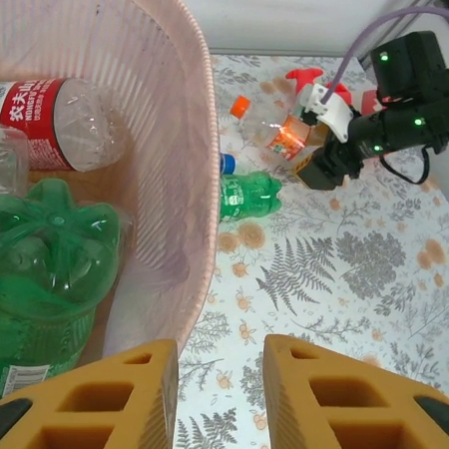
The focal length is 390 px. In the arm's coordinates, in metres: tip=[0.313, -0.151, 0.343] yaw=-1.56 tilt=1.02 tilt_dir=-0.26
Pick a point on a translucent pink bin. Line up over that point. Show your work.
Translucent pink bin: pixel (198, 120)
Going straight down, the gripper lands at: (80, 414)
Offset right in the image ≈ 0.009 m
Offset up in the image ≈ 0.116 m
Image right, in the arm's axes = (cos(yaw), sin(yaw)) = (cos(-1.56), sin(-1.56)) = (0.011, -1.000)
Image up, in the arm's axes = (-sin(yaw), cos(yaw)) = (1.000, 0.011)
Move = offset right · image right + offset up · image up = 0.009 · (0.011, -1.000) + 0.116 · (1.000, 0.011) = (0.116, -0.008) m
Goal = tip + move = (0.313, -0.151) + (0.116, -0.008) = (0.429, -0.159) m
Length of the move = √(0.116² + (-0.008)²) = 0.116 m
Lined up before moving (within 0.02 m)? 0.116 ≥ 0.02, so no
